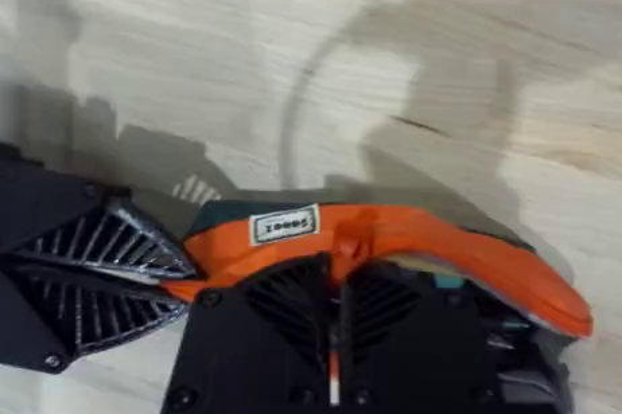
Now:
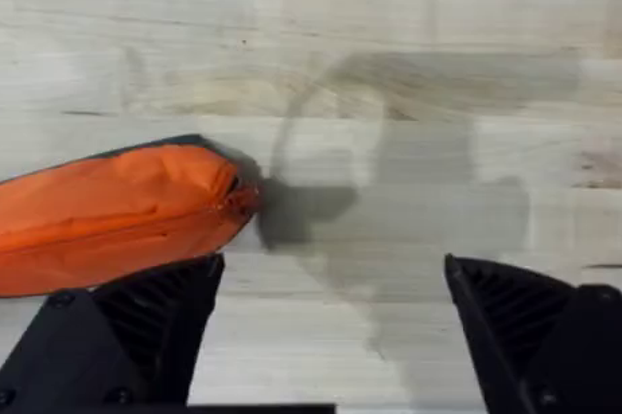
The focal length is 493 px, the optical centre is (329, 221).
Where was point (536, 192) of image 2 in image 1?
out of view
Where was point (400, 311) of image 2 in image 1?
out of view
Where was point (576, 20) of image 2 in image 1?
out of view
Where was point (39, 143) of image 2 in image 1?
[353, 145]
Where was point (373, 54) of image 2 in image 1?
out of view
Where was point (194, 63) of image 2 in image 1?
[577, 101]
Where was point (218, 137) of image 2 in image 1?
[569, 194]
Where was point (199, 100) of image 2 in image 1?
[565, 145]
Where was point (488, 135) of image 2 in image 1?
out of view
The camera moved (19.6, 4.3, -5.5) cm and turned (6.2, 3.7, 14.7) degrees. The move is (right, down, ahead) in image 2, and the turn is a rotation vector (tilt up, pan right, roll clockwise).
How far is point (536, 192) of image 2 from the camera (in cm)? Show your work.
In image 1: out of view, so can't triangulate
Estimated depth ≈ 35.8 cm
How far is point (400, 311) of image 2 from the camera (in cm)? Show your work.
In image 1: out of view, so can't triangulate
Estimated depth ≈ 37.5 cm
